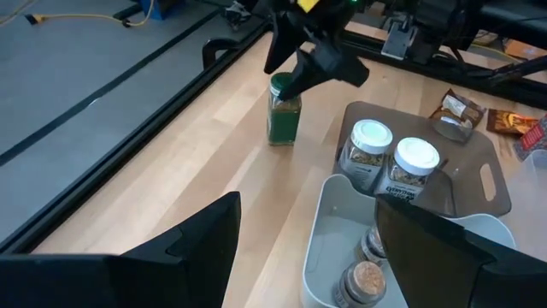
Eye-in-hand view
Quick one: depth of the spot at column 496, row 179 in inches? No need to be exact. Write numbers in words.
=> thirteen inches
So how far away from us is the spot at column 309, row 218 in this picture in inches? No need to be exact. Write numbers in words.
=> fourteen inches
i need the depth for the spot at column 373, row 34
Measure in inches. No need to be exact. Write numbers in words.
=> twenty-eight inches
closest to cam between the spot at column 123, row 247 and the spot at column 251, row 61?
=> the spot at column 123, row 247
